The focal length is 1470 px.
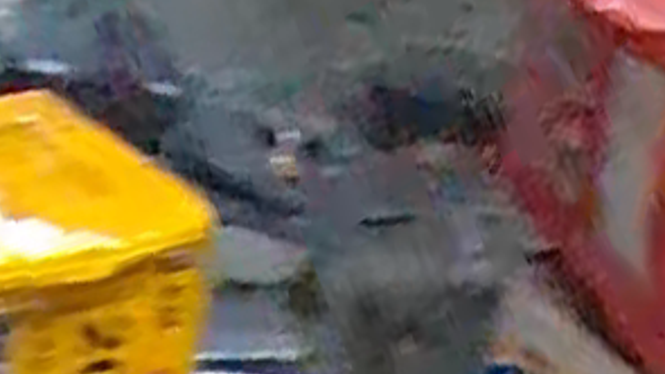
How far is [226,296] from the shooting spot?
1.265 metres

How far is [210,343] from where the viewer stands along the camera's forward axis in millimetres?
1216

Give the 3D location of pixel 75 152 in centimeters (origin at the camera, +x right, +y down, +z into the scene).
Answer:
(-18.1, -2.4, 106.3)

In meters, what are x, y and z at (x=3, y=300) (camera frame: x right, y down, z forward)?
(-0.191, 0.067, 0.877)

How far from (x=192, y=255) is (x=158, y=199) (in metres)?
0.137

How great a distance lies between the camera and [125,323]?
3.187ft

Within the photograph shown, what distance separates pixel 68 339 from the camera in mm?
950

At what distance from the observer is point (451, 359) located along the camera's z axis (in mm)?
1256

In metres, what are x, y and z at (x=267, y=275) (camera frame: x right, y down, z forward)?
(-0.058, 0.080, 1.316)

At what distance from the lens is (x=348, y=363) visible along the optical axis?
4.133ft

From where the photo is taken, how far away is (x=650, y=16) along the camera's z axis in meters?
0.919

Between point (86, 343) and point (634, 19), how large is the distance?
1.339ft

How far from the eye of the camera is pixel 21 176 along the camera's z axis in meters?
1.061

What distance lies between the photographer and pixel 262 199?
128.1 centimetres
